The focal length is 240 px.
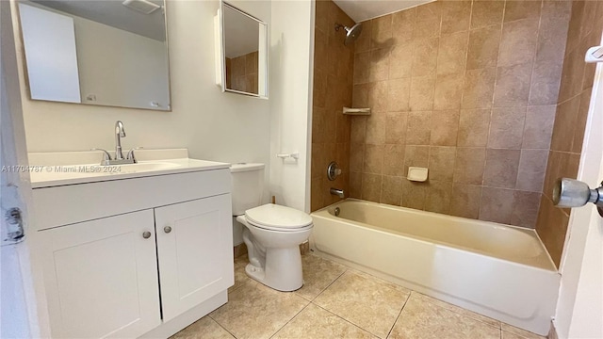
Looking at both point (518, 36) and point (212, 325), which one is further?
point (518, 36)

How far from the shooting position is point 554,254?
1293mm

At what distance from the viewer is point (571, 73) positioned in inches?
54.0

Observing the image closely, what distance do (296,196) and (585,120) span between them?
168 cm

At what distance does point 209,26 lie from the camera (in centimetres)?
159

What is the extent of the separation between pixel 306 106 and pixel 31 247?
1715 millimetres

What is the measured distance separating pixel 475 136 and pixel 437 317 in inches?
52.7

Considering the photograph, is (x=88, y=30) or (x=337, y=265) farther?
(x=337, y=265)

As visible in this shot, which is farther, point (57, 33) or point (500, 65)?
point (500, 65)

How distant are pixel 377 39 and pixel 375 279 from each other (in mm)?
2049

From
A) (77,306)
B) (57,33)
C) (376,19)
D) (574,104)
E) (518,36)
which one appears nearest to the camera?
(77,306)

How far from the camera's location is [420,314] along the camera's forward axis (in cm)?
136

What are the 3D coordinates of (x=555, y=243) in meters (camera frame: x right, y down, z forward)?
(1.36, 0.40, 1.30)

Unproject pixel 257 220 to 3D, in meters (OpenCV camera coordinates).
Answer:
(-0.27, 0.32, 1.50)

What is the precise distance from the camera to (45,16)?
104 cm

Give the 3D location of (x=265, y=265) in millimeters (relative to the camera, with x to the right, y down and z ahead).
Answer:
(-255, 673, 1701)

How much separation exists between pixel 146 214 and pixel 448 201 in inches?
84.4

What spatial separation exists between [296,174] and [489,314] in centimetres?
149

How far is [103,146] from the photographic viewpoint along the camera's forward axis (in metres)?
1.23

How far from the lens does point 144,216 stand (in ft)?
3.32

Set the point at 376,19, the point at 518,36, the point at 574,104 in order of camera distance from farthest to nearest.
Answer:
the point at 376,19 → the point at 518,36 → the point at 574,104

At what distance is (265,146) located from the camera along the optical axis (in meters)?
2.10

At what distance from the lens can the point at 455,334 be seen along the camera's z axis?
1231mm
